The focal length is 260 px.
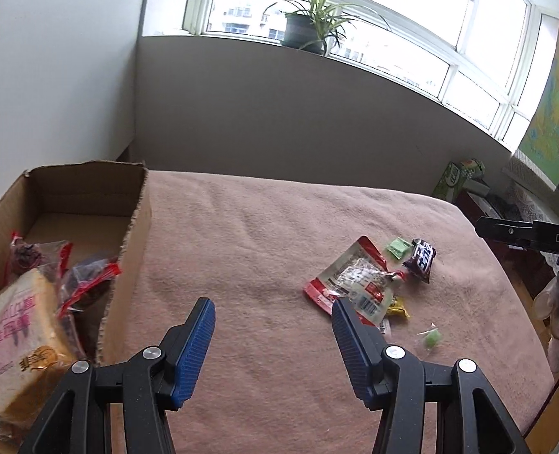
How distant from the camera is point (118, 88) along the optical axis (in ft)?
1.536

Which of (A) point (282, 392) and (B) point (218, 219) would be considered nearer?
(A) point (282, 392)

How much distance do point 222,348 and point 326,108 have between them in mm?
678

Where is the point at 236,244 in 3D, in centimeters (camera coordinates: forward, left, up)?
(25.2, 4.2, -1.7)

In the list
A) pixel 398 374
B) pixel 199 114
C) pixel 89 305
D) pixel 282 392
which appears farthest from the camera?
pixel 199 114

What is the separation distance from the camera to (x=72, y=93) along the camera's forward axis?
0.296 meters

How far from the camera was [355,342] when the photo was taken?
8.3 cm

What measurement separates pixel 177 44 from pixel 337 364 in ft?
2.399

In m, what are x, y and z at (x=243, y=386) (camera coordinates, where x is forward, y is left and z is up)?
(0.155, 0.025, -0.112)

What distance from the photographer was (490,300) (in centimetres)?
26.7

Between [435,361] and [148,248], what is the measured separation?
30.0 centimetres

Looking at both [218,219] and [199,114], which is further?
[199,114]

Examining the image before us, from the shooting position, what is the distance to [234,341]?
18.0 centimetres

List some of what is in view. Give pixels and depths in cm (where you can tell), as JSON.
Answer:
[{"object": "red-and-clear packet", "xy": [355, 284]}, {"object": "cardboard box", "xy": [128, 251], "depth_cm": 15.2}, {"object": "wrapped bread slice", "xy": [19, 343]}, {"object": "white cabinet", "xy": [27, 83]}, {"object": "potted plant", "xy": [304, 28], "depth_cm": 56.4}, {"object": "brown chocolate bar", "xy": [420, 257], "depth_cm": 27.1}]

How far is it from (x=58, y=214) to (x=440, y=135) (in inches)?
40.21

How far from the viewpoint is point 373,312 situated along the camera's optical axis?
0.218 meters

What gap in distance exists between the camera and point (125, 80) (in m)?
0.490

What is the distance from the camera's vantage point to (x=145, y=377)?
0.060 meters
